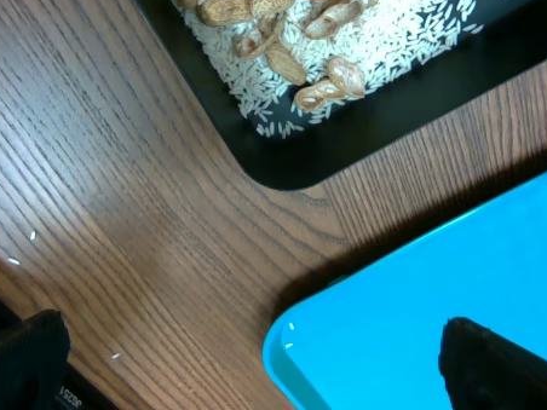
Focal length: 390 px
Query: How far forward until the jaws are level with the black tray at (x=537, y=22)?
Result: 11.7 cm
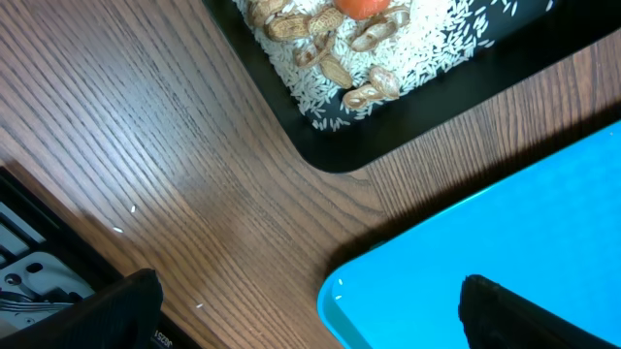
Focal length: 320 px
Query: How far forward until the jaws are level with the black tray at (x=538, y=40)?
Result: 11.5 cm
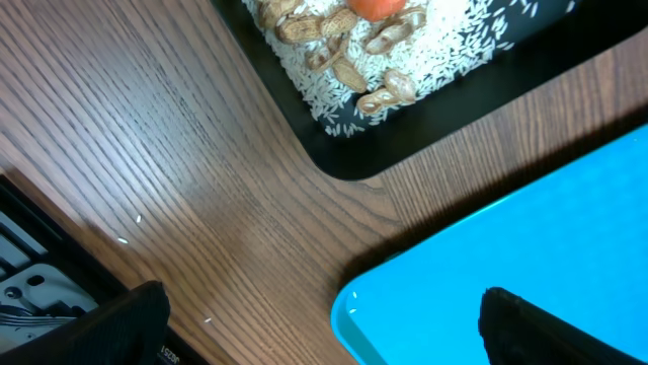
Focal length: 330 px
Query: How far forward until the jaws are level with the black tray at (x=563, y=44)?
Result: 11.4 cm
